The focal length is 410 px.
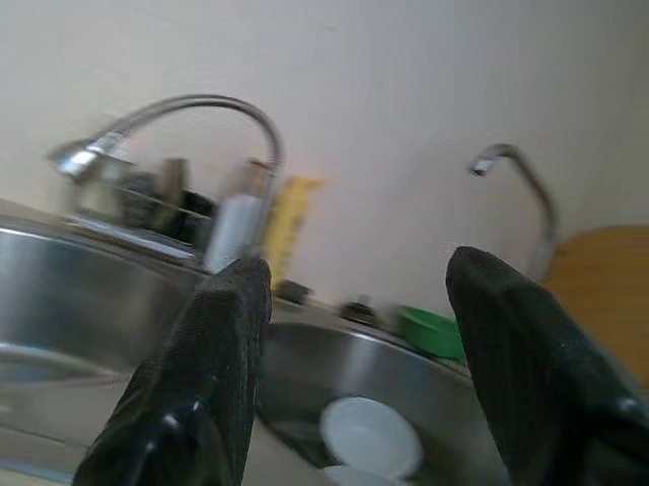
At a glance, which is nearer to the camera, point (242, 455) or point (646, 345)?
point (242, 455)

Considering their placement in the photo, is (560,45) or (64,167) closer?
(64,167)

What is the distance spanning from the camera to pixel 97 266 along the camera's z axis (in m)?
0.559

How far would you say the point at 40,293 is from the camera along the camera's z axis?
0.532m

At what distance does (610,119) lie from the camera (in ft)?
2.769

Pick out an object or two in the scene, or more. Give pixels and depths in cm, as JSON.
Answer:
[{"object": "white plate", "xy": [371, 436], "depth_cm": 59.0}]

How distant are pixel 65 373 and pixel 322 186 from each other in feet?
1.487

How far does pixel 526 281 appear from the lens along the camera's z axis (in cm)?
7.6

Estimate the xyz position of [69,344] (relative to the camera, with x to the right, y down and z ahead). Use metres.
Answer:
(-0.341, 0.142, 0.544)

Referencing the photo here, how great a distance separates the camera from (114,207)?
61.4 centimetres

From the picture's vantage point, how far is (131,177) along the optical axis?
598 mm

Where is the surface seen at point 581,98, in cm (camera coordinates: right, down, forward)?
(52.7, -28.8, 83.7)

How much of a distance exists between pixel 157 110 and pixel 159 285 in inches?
9.04

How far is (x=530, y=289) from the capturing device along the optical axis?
7.3 centimetres

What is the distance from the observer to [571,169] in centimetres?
83.3

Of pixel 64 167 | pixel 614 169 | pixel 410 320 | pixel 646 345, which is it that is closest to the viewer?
pixel 64 167

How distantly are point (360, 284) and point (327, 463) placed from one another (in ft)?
0.952

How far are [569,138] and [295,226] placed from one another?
0.605 m
